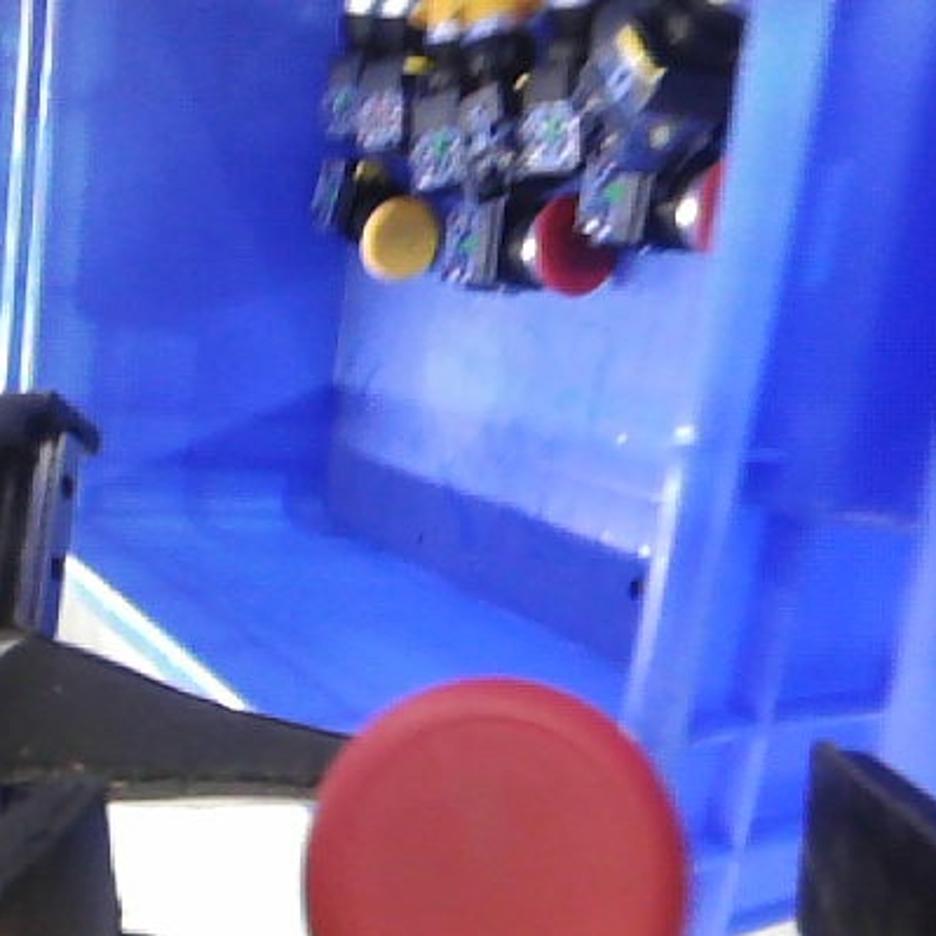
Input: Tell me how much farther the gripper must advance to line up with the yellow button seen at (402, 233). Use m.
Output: 0.420 m along the approach axis.
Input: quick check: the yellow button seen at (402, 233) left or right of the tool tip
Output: Left!
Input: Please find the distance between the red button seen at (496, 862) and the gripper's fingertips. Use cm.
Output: 0.4 cm.
